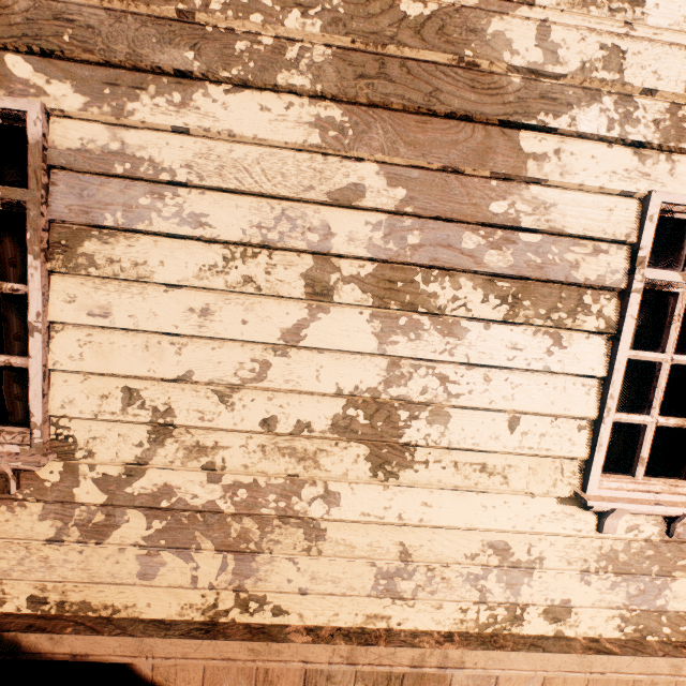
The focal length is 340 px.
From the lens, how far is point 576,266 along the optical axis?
1599 mm

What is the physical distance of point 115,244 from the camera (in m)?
1.48

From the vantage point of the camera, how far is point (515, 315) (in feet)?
5.28

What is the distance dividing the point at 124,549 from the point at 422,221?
2118 mm

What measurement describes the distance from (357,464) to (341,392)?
0.37m

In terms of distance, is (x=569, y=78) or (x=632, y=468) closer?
(x=569, y=78)

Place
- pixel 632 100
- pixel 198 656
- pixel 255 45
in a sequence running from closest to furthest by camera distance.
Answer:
pixel 255 45
pixel 632 100
pixel 198 656

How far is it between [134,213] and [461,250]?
1432 mm

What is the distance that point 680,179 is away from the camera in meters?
1.57

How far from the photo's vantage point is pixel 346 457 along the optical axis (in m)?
1.67

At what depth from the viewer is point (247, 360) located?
1.58m

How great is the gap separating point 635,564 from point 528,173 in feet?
6.93

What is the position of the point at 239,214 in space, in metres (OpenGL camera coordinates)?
(-0.45, 0.55, -1.48)

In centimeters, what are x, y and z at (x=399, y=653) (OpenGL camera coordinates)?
(28, -156, -173)

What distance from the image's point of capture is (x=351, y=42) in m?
1.41

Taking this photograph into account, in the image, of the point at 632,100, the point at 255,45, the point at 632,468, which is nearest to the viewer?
the point at 255,45

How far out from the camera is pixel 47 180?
1416 millimetres

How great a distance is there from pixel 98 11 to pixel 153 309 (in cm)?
118

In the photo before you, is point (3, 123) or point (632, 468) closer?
point (3, 123)

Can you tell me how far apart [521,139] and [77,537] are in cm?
275

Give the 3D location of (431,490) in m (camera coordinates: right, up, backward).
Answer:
(0.45, -0.74, -1.73)

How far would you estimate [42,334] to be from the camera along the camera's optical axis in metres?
1.47

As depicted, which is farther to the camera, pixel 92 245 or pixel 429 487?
pixel 429 487
